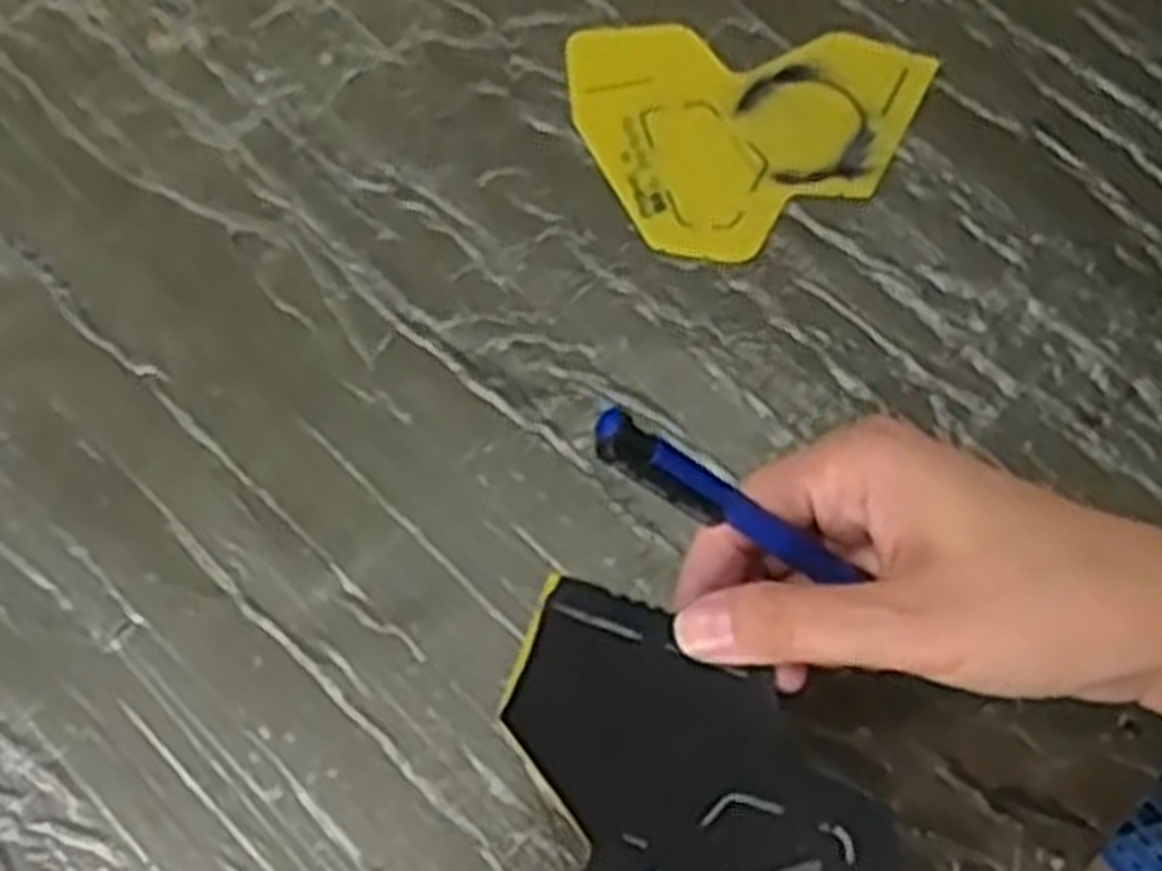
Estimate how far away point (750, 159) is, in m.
0.496
